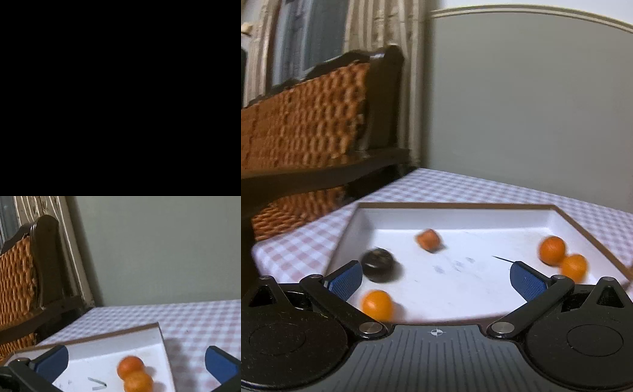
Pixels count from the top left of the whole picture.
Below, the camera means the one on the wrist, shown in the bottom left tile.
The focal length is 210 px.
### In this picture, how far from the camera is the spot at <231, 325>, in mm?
Close to 371 millimeters.

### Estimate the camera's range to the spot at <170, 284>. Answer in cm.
63 centimeters from the camera.

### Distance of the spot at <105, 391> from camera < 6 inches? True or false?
False

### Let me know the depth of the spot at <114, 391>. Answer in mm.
The spot at <114, 391> sits about 286 millimeters away.

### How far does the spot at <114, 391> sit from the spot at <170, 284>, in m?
About 0.42 meters.

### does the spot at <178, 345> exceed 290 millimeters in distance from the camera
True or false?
True

